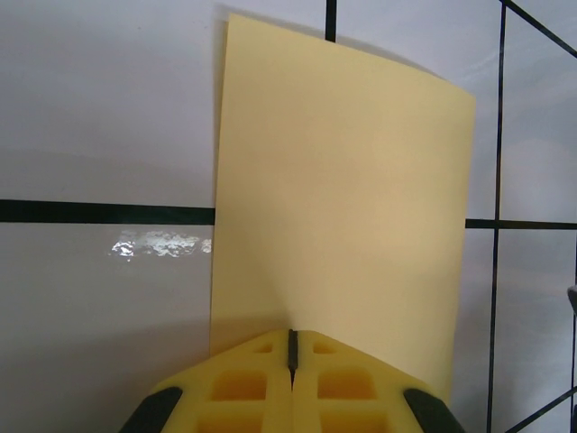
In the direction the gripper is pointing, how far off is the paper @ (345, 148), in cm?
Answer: 3.6 centimetres.
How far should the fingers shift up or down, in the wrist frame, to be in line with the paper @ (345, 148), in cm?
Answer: 4.4 centimetres up.
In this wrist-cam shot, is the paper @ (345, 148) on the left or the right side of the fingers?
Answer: Right.
